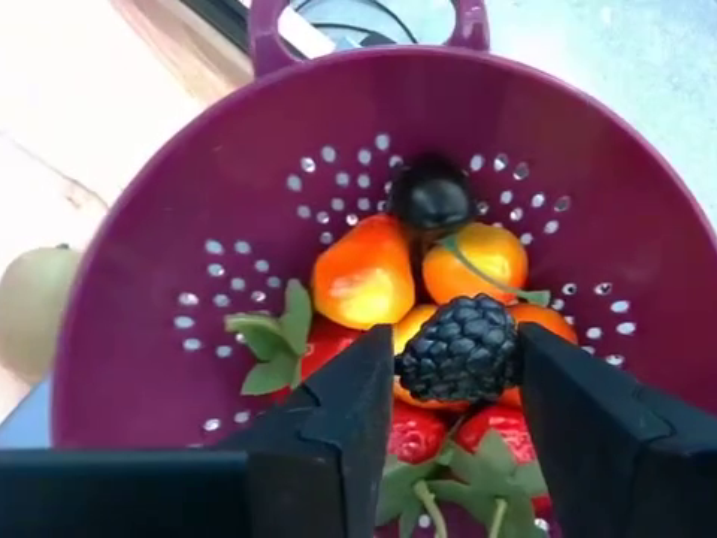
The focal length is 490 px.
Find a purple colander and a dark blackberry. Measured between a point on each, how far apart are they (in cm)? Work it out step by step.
Purple colander: at (153, 269), depth ≈ 11.2 cm
Dark blackberry: at (457, 348), depth ≈ 9.9 cm
Offset across the image ≈ 7.1 cm
Depth offset = 11.2 - 9.9 = 1.3 cm
Straight-line distance = √(offset across the image² + depth offset²) = √(7.1² + 1.3²) = 7.2 cm
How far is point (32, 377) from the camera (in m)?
0.28
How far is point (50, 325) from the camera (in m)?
0.25
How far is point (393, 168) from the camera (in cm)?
14.3
